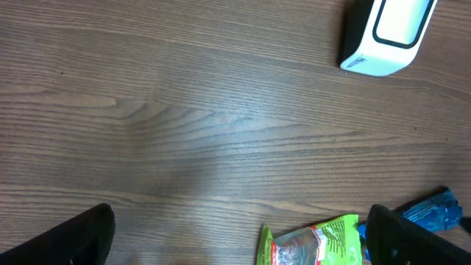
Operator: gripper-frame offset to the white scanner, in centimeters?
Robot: The fingertips need to go 20.1 cm to the right, 6.6 cm up and 28.0 cm forward.
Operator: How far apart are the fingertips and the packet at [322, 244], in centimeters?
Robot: I'd put it at 31.3 cm.
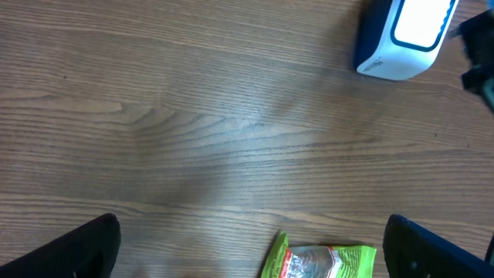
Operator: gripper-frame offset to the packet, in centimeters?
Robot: The fingertips need to go 8.6 cm to the right, 24.6 cm down and 17.6 cm forward.
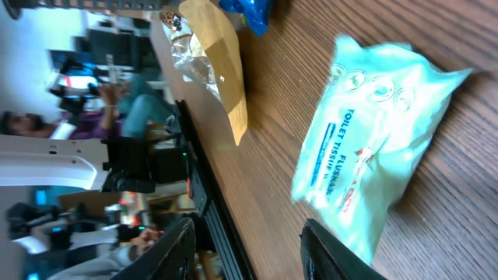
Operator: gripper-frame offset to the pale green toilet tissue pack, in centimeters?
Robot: The fingertips need to go 7.4 cm to the right, 3.1 cm up and 6.0 cm forward.
